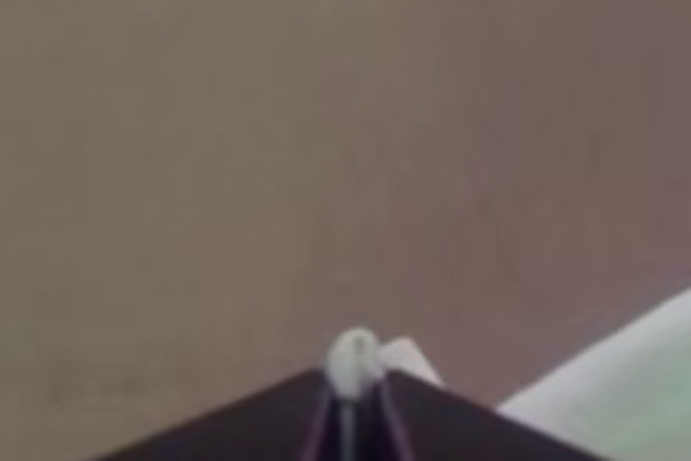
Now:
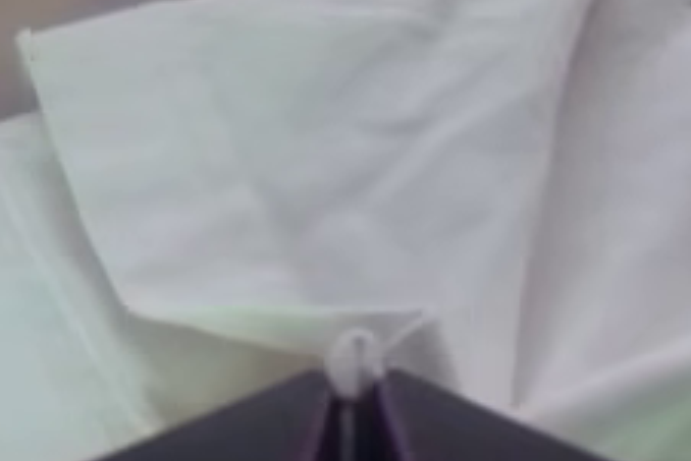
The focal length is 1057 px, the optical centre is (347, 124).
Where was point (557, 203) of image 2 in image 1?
out of view
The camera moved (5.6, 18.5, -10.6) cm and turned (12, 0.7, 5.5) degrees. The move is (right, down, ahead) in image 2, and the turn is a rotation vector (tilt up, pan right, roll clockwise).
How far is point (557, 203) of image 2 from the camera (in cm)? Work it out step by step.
In image 1: out of view, so can't triangulate
Depth by eye ~ 17.3 cm
